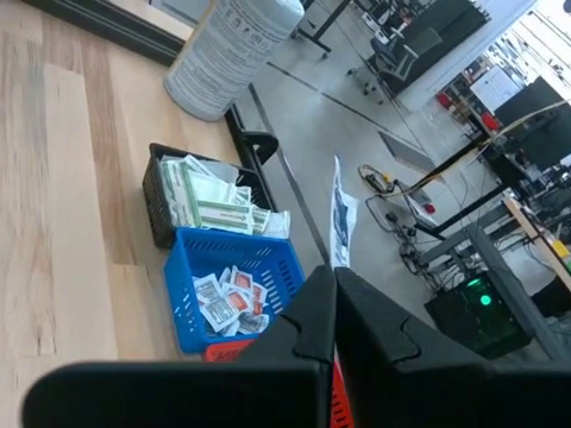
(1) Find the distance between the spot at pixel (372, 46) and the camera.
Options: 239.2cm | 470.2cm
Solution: 470.2cm
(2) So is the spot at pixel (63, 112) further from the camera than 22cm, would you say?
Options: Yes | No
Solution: Yes
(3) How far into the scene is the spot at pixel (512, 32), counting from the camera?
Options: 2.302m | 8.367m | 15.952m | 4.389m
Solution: 4.389m
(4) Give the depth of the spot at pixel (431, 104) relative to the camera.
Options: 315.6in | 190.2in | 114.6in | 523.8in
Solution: 190.2in
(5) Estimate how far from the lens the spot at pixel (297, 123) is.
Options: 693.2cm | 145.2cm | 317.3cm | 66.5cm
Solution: 317.3cm
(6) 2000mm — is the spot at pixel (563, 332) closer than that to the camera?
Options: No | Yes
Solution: No
